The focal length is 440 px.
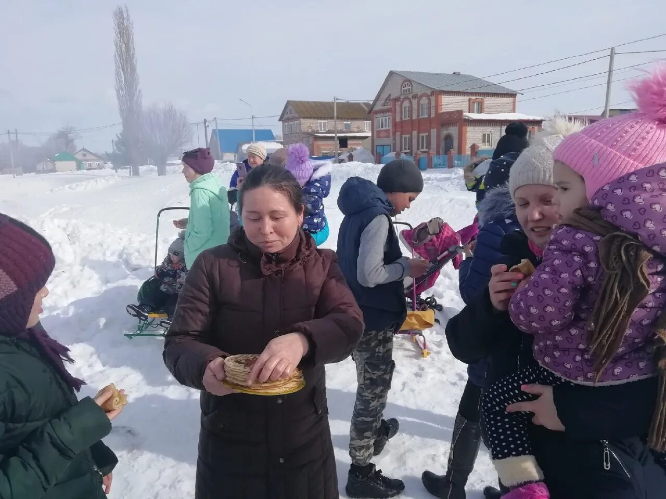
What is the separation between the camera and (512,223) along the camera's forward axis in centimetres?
226

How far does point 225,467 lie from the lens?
77.6 inches

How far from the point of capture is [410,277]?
355 cm

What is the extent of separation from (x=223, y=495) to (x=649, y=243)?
6.35 feet

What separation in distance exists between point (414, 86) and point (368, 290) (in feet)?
125

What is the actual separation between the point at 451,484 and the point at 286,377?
194 centimetres

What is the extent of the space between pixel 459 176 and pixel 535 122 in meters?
18.3

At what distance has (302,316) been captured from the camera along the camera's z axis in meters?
1.97

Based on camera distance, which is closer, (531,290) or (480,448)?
(531,290)

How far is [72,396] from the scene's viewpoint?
186 cm

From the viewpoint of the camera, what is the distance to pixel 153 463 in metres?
3.39

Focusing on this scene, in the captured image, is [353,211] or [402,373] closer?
[353,211]

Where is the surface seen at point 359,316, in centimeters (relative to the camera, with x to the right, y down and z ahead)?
(12, 31, 205)

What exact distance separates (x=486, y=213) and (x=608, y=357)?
1266 millimetres

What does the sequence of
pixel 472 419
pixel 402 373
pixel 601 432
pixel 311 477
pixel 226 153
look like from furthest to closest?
1. pixel 226 153
2. pixel 402 373
3. pixel 472 419
4. pixel 311 477
5. pixel 601 432

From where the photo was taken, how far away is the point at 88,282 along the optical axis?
7145 mm

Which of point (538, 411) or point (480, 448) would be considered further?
point (480, 448)

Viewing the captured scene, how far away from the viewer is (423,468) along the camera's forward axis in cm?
335

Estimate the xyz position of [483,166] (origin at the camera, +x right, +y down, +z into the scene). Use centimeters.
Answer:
(179, -99, 520)

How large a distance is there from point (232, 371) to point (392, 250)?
5.83ft

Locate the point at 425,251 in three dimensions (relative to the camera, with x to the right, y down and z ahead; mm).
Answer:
(965, 24, 4539)

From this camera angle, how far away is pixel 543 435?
154 centimetres

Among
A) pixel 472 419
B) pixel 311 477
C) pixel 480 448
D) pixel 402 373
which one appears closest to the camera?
pixel 311 477
